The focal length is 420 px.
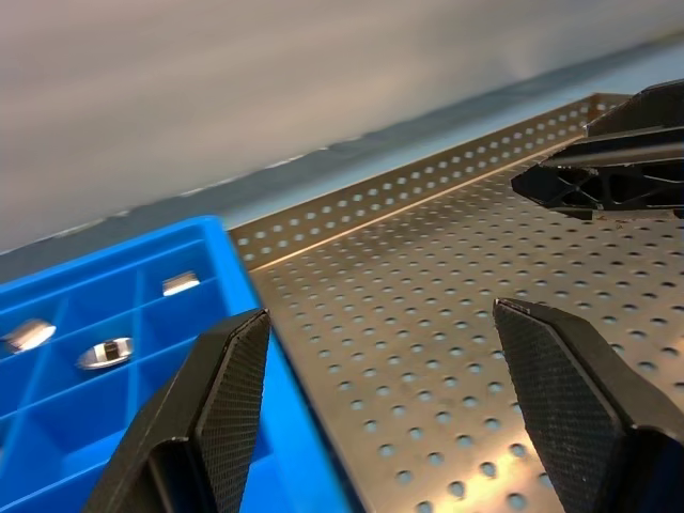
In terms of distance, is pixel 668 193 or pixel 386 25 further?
pixel 386 25

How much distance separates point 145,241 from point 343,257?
160 mm

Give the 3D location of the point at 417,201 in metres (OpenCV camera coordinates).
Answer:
(0.074, -0.060, 0.421)

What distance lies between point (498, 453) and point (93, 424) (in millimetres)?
191

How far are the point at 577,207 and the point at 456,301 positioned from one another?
12.0cm

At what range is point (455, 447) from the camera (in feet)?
0.662

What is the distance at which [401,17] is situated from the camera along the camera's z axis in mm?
557

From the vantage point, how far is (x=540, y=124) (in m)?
0.439

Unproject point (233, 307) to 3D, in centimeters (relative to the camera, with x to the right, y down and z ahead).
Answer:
(-5.2, 2.2, 20.2)

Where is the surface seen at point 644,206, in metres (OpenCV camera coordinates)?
(0.114, -0.021, 0.159)

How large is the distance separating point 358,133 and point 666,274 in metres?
0.434

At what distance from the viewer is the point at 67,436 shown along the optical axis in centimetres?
19.7

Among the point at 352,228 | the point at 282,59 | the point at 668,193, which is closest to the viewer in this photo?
the point at 668,193

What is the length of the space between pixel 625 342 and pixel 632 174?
11.8 centimetres

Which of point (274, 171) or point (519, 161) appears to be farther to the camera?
point (274, 171)

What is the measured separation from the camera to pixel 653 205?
6.15 inches

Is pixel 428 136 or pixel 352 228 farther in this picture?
pixel 428 136

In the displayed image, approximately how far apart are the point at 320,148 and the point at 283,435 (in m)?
0.501

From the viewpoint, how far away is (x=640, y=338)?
0.765 ft

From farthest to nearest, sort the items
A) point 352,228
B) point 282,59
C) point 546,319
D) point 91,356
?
point 282,59, point 352,228, point 91,356, point 546,319

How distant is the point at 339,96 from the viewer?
0.576m

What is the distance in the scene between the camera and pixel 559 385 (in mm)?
76

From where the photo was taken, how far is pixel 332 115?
586 mm
